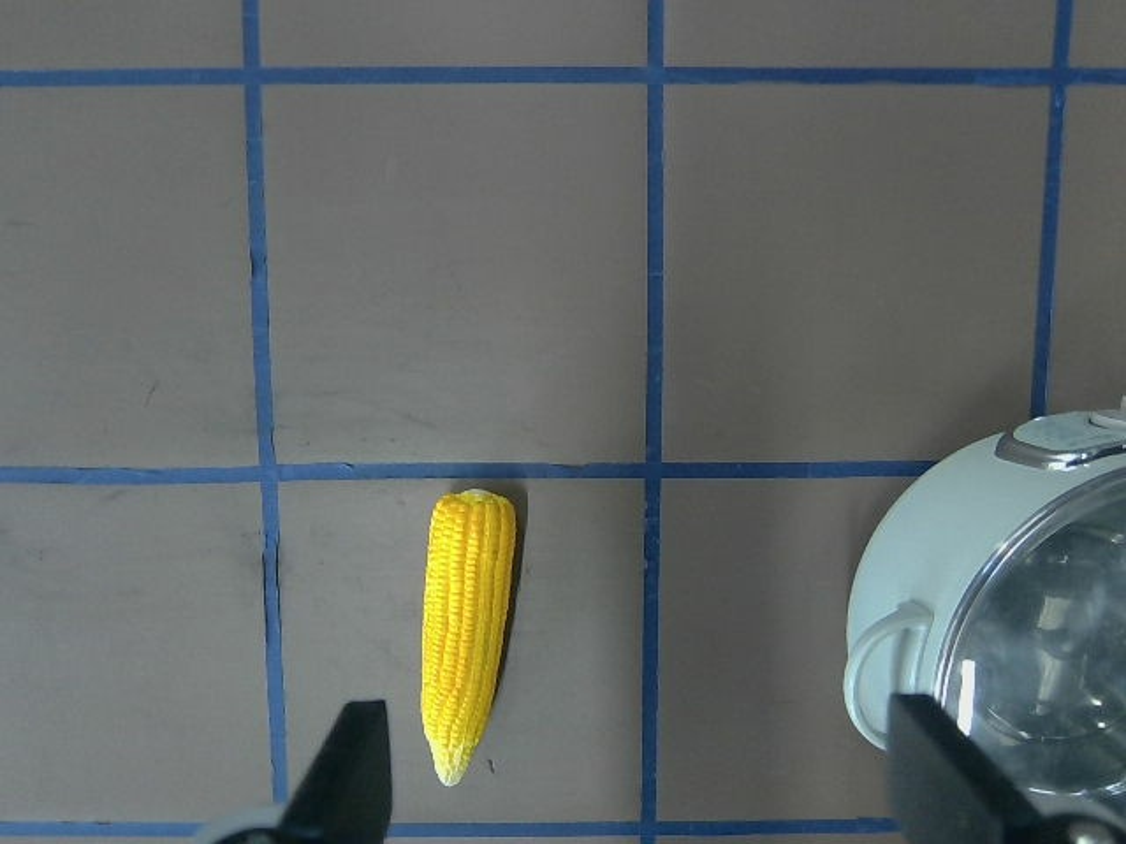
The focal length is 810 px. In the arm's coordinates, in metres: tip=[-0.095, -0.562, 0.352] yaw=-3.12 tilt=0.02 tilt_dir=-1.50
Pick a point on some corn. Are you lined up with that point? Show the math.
Corn: pixel (470, 630)
Going straight down, the gripper lands at: (588, 465)
Error right in the image ≈ -0.071 m
Error up in the image ≈ -0.091 m
Image right, in the arm's axes = (cos(yaw), sin(yaw)) = (cos(-3.12), sin(-3.12)) = (-1.000, -0.022)
Image up, in the arm's axes = (-sin(yaw), cos(yaw)) = (0.022, -1.000)
Move = error right * image right + error up * image up = -0.071 * (-1.000, -0.022) + (-0.091) * (0.022, -1.000) = (0.069, 0.093) m
Target = tip + move = (-0.095, -0.562) + (0.069, 0.093) = (-0.026, -0.469) m
Distance to move = sqrt(0.069^2 + 0.093^2) = 0.116 m
Lined up (within 0.02 m)? 0.116 >= 0.02, so no
